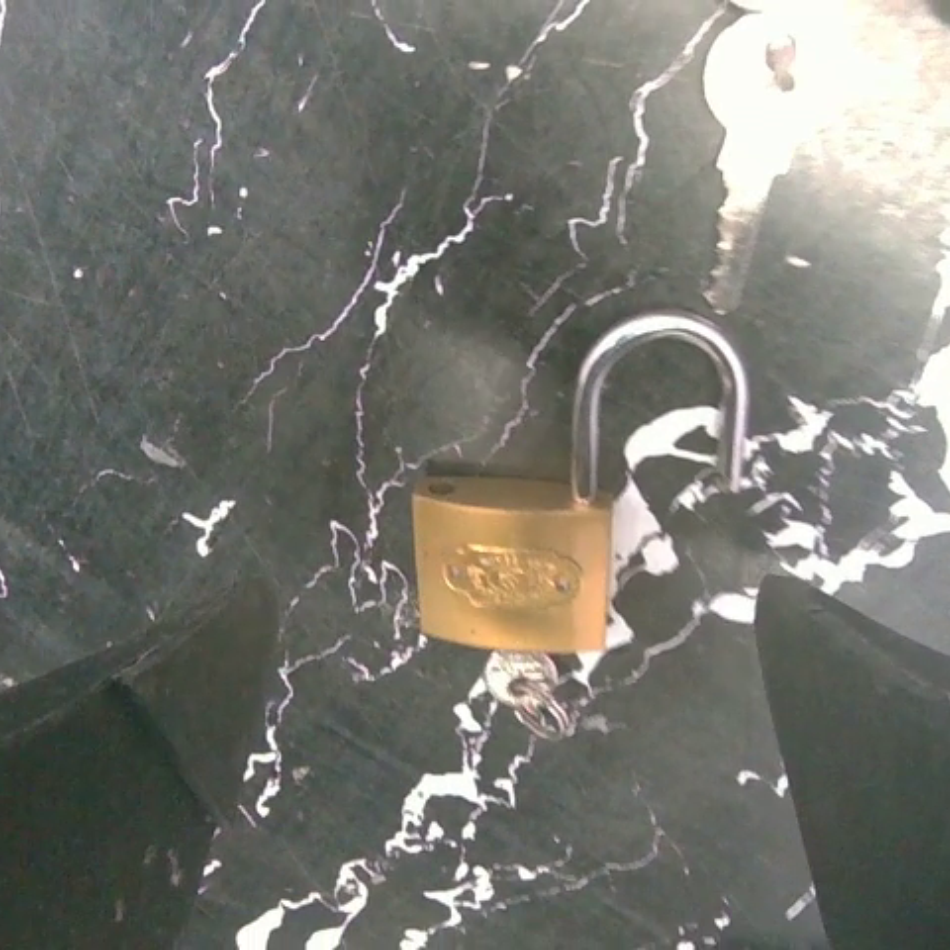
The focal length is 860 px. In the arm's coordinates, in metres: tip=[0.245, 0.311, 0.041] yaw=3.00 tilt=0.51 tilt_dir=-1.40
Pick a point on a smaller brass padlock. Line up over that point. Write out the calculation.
Smaller brass padlock: pixel (511, 533)
Spot straight below the gripper: (524, 570)
Error right in the image ≈ -0.002 m
Error up in the image ≈ 0.007 m
Image right, in the arm's axes = (cos(yaw), sin(yaw)) = (cos(3.00), sin(3.00)) = (-0.990, 0.141)
Image up, in the arm's axes = (-sin(yaw), cos(yaw)) = (-0.141, -0.990)
Move = error right * image right + error up * image up = -0.002 * (-0.990, 0.141) + 0.007 * (-0.141, -0.990) = (0.001, -0.007) m
Goal = tip + move = (0.245, 0.311) + (0.001, -0.007) = (0.246, 0.304) m
Distance to move = sqrt(0.001^2 + (-0.007)^2) = 0.007 m
Lined up before the move (within 0.02 m)? 0.007 < 0.02, so yes
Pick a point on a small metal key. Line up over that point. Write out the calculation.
Small metal key: pixel (751, 88)
Spot straight below the gripper: (524, 570)
Error right in the image ≈ 0.033 m
Error up in the image ≈ 0.080 m
Image right, in the arm's axes = (cos(yaw), sin(yaw)) = (cos(3.00), sin(3.00)) = (-0.990, 0.141)
Image up, in the arm's axes = (-sin(yaw), cos(yaw)) = (-0.141, -0.990)
Move = error right * image right + error up * image up = 0.033 * (-0.990, 0.141) + 0.080 * (-0.141, -0.990) = (-0.044, -0.075) m
Goal = tip + move = (0.245, 0.311) + (-0.044, -0.075) = (0.201, 0.236) m
Distance to move = sqrt((-0.044)^2 + (-0.075)^2) = 0.087 m
Lined up before the move (within 0.02 m)? 0.087 >= 0.02, so no
